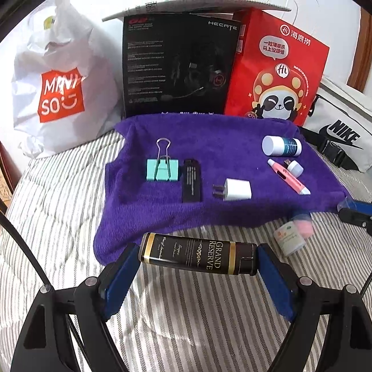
From where the picture was taken, the white tube at x=289, y=239 is about 6 in away.
The surface at x=314, y=169 has a depth from the camera of 10 in.
Between the surface at x=88, y=250 and the surface at x=177, y=120, the more distant from the lens is the surface at x=177, y=120.
The surface at x=61, y=143 sits 10 in from the camera.
Relative to the camera, the surface at x=151, y=124 is deeper than the surface at x=222, y=269 by 8 in.
